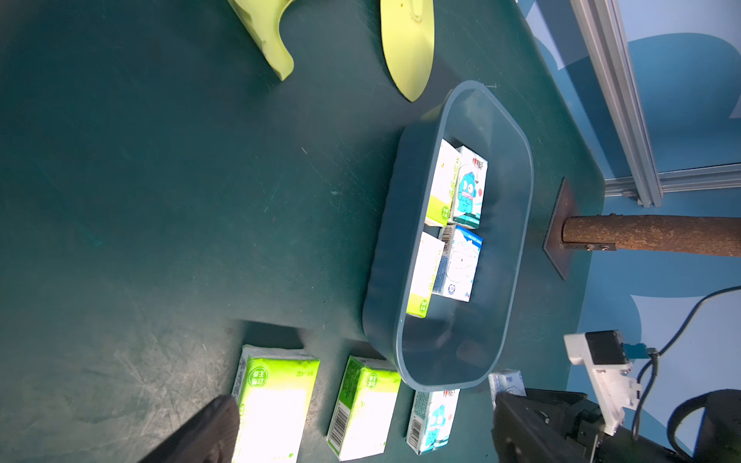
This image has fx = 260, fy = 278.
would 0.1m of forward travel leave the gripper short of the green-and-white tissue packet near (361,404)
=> No.
